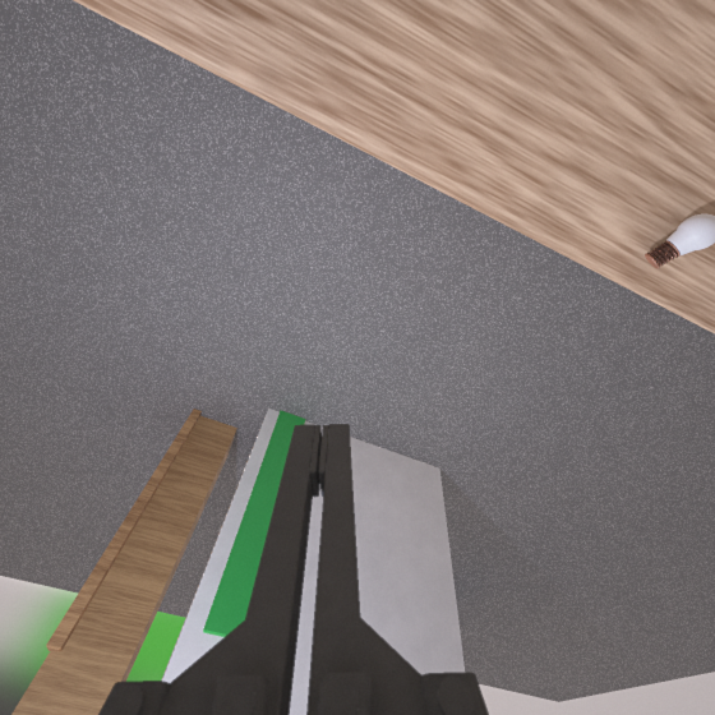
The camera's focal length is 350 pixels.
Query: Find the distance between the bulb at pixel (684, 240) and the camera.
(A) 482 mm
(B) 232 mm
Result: (B) 232 mm
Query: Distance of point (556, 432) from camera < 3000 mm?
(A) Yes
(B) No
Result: (A) Yes
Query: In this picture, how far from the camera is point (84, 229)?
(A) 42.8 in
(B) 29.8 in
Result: (A) 42.8 in
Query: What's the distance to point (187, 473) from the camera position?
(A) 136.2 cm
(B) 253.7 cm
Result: (A) 136.2 cm
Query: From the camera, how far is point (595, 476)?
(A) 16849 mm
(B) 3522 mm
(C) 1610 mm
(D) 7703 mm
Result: (C) 1610 mm
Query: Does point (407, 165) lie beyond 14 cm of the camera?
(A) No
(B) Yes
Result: (B) Yes
